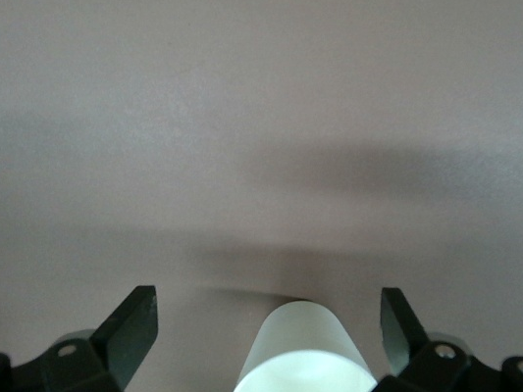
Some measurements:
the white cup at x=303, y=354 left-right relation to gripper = right
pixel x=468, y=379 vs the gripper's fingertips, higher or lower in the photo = lower
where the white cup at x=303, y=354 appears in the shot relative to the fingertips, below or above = below
